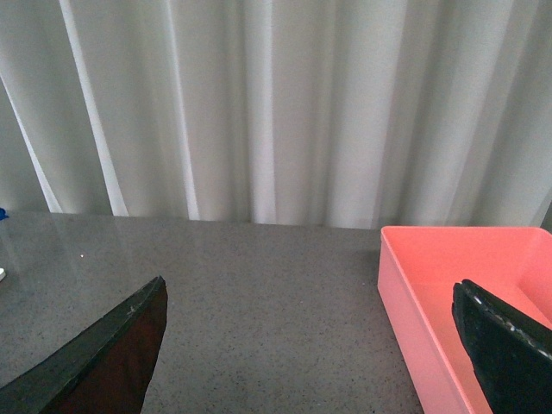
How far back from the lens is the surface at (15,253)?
0.622 metres.

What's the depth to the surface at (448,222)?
0.679 metres.

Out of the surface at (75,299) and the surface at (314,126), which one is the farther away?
The surface at (314,126).

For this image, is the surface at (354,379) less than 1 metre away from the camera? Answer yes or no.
Yes.

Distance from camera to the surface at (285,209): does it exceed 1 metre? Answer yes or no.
No.

